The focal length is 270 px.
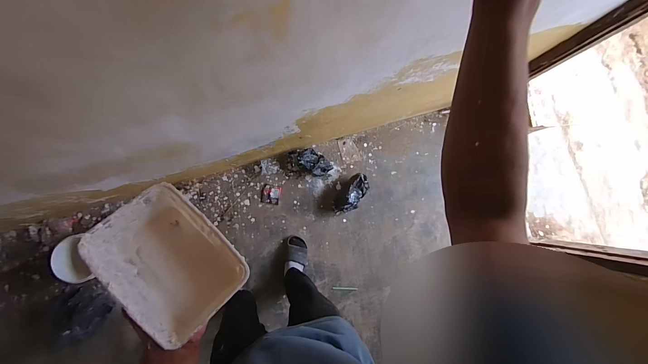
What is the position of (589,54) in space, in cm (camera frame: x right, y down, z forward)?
(158.3, -76.0, 162.9)

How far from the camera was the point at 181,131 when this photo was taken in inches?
28.19

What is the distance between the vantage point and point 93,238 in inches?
12.80

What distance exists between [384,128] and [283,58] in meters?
1.014

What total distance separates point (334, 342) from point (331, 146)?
39.73 inches

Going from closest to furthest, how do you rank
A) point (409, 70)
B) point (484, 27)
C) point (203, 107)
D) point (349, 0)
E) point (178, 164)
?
1. point (484, 27)
2. point (349, 0)
3. point (203, 107)
4. point (409, 70)
5. point (178, 164)

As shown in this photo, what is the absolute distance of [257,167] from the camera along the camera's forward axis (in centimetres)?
133.4

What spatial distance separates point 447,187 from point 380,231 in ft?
3.587

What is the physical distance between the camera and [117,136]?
0.647 m

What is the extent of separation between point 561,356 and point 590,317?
24.7 centimetres

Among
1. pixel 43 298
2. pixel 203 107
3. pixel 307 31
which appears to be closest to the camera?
pixel 307 31

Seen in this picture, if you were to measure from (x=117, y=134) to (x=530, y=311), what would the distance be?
179.0cm

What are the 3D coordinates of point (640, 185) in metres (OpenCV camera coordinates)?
(1.936, 0.024, 1.671)

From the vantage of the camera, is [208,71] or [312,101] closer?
[208,71]

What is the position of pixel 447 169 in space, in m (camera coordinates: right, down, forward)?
(0.151, -0.016, 0.333)

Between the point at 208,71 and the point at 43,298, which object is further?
the point at 43,298

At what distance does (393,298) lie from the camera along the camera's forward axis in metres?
1.365

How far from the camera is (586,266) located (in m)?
1.150

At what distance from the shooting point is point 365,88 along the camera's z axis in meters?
0.830

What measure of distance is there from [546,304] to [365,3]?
59.70 inches

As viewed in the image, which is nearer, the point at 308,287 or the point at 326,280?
the point at 308,287

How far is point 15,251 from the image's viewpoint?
3.696 ft

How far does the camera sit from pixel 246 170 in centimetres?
133.0
